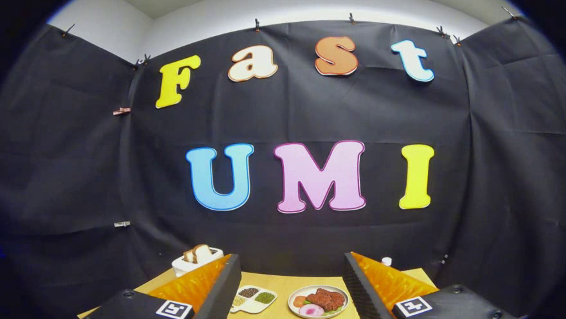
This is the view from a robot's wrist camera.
Input: Guess how far the spot at pixel <315, 181> is from the lens. A rough figure will do.
Output: 32 inches
Input: Is distance camera to the spot at pixel <309, 236> smaller than 20 inches?
Output: nope
Input: Which is at a greater distance from the camera, the spot at pixel <123, 217> or the spot at pixel <430, 116>?
Output: the spot at pixel <123, 217>
Input: What's the camera depth reading for the spot at pixel <337, 92>? A rough figure will do.
Output: 33 inches
Input: quick q: the spot at pixel <124, 157> under 80 inches from the cam?
Output: yep
Input: What is the direct line distance between the spot at pixel <315, 181> and the spot at pixel <124, 157>? A rough figure will do.
Output: 42 inches
Input: Give me the range from the camera to the spot at pixel <139, 268>. A rough figure will do.
Output: 34 inches
Input: The spot at pixel <123, 217> to the spot at pixel <430, 116>, how far? A rough figure will do.
Output: 67 inches
